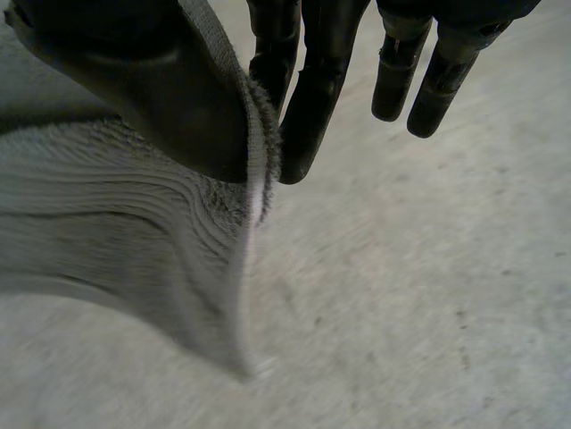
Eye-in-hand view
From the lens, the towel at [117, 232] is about 21.6 in away.
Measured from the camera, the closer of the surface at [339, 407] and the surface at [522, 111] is the surface at [339, 407].
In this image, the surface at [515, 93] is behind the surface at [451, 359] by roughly 4.7 in.
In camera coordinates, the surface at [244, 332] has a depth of 22.2 in.
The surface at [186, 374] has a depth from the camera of 21.2 in.
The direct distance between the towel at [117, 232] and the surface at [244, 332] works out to 10.1 in.
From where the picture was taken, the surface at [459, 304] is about 24.1 in away.
